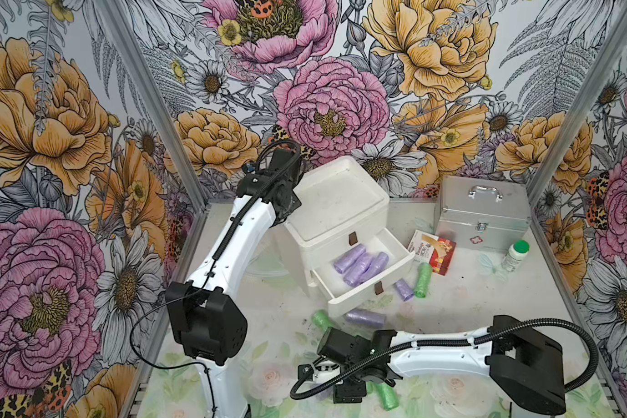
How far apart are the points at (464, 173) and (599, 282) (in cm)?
51.3
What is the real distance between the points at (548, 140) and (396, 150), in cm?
48.2
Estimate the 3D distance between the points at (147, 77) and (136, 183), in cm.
28.3
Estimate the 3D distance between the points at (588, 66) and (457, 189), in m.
0.461
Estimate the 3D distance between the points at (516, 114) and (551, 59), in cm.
16.2
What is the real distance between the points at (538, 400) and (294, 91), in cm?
89.9
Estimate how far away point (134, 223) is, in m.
0.906
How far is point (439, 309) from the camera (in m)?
0.980
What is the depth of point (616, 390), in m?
0.880
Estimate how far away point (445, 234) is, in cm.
108.7
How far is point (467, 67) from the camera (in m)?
0.917
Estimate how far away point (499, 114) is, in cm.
102.2
